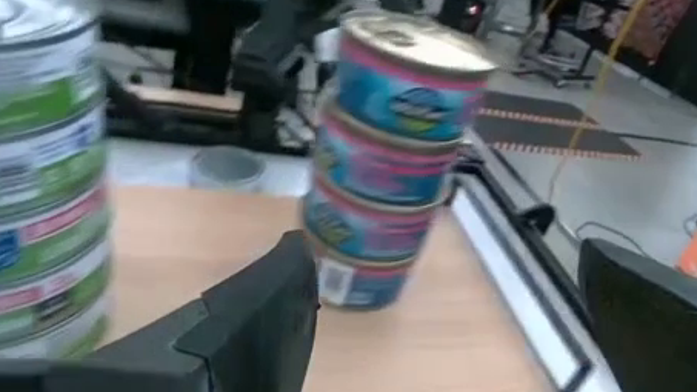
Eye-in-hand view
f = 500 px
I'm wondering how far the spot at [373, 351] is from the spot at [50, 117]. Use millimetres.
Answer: 200
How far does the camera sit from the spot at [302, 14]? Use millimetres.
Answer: 440
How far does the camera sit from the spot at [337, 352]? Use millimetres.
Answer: 287
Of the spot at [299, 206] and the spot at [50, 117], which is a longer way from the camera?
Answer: spot at [299, 206]
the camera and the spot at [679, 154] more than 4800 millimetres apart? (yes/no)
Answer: No
